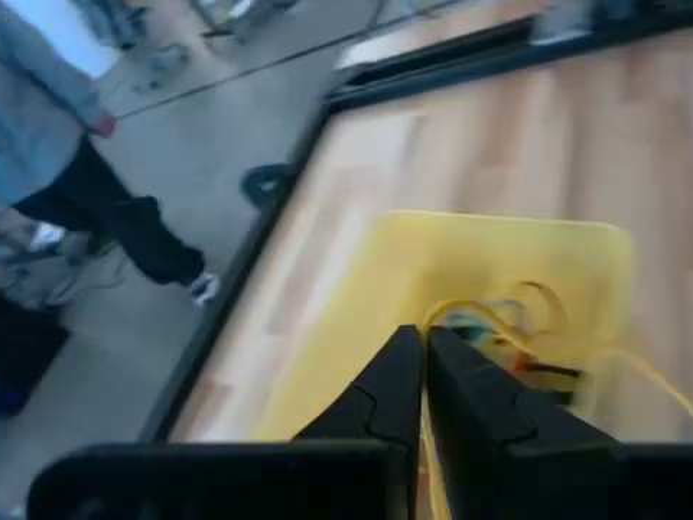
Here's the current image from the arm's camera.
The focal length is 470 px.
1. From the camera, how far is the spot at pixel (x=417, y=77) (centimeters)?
56.8
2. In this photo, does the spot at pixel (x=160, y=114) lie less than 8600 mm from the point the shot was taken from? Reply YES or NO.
YES
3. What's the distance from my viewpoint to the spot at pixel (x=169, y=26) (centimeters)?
420.9
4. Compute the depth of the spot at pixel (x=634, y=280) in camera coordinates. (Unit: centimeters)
29.9
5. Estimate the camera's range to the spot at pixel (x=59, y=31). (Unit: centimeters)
396.6
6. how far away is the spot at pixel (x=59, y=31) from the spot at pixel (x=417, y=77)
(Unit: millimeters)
4477
